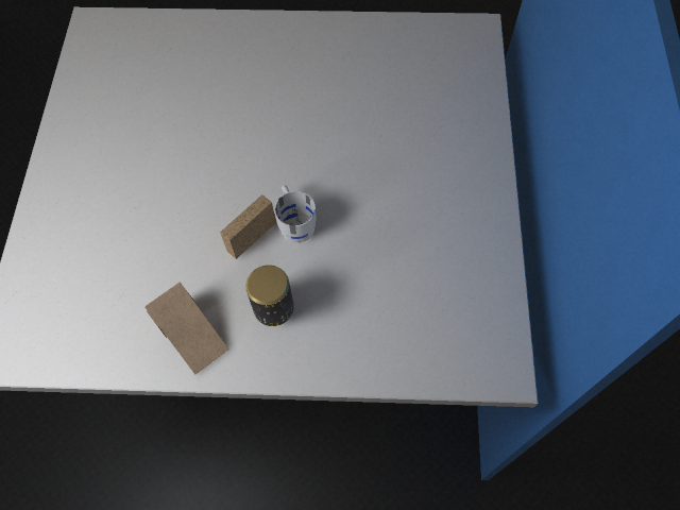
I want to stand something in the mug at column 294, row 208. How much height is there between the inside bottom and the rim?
7.0 cm

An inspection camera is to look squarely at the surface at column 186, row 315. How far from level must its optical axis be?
56°

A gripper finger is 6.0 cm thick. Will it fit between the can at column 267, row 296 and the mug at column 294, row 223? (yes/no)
yes

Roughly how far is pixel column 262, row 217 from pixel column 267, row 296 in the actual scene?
19.2 cm

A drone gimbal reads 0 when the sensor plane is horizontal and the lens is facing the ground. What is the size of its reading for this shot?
26°

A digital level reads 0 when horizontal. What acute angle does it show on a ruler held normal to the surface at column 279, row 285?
89°

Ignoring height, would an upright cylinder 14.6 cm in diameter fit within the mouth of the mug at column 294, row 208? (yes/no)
no

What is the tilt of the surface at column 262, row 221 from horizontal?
90°

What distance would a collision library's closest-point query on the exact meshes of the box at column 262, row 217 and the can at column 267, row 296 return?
8.8 cm

